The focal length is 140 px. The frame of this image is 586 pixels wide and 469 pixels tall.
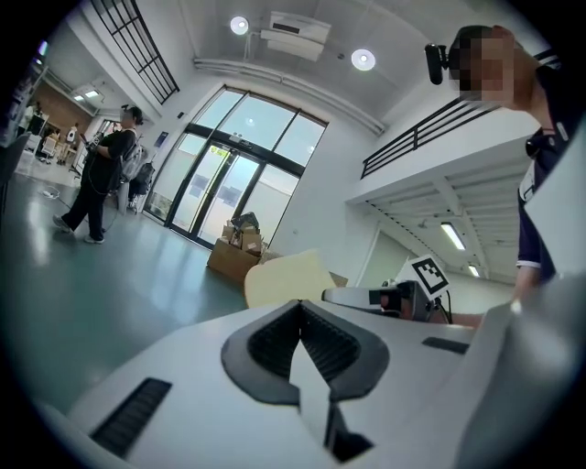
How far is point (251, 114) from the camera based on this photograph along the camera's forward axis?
2974 mm

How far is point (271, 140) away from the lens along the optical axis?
10.103 feet

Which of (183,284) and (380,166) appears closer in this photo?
(183,284)

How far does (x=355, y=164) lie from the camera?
10.331 feet

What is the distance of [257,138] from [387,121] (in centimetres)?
350.5

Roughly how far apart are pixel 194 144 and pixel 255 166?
178.8 cm

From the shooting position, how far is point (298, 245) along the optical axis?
9.614 ft

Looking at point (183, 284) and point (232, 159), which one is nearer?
point (183, 284)

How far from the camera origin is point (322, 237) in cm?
301.6

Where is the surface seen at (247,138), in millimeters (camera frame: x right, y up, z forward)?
(-1190, 2402, 2976)

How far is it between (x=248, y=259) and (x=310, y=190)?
6.479 ft

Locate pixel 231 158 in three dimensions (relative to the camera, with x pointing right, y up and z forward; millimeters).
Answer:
(-1549, 1853, 2939)

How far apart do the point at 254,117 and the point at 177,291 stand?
164.55 inches

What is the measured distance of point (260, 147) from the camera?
3008 millimetres

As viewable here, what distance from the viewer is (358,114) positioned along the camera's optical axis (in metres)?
2.813

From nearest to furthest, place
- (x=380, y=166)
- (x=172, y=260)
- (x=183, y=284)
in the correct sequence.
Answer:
(x=183, y=284), (x=172, y=260), (x=380, y=166)

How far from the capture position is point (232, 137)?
9.344 feet

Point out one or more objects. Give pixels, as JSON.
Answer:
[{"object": "bread", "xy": [288, 280]}]
